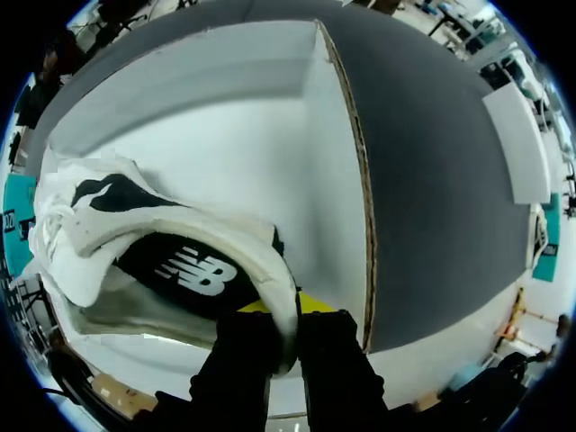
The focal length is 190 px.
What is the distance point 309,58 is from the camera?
124 mm

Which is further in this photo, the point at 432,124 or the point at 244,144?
the point at 432,124

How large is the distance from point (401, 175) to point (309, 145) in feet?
0.384

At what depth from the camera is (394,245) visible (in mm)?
194

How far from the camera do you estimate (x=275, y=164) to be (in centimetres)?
17.8

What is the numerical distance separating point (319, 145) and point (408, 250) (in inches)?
6.28

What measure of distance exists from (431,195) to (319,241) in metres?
0.168

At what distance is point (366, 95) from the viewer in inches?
7.47

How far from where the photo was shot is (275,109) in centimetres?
17.6

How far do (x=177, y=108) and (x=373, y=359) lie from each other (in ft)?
1.352

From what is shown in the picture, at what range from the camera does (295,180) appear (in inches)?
7.05

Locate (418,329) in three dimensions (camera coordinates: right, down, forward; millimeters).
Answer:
(192, 162, 202)

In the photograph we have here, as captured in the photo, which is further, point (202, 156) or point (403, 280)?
point (403, 280)

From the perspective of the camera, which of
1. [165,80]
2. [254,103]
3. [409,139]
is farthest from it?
[409,139]

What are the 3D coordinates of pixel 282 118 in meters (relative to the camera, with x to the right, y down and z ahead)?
(-0.008, -0.108, 0.177)

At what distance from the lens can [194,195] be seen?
0.175 meters

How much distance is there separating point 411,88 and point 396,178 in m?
0.172

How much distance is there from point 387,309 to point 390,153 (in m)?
0.190

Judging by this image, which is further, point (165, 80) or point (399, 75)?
point (399, 75)

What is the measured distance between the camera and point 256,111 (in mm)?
175

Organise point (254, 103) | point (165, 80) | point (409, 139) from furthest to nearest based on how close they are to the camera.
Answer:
point (409, 139) → point (254, 103) → point (165, 80)

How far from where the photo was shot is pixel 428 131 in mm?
198

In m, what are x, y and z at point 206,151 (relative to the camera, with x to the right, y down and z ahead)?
(-0.086, -0.073, 0.174)
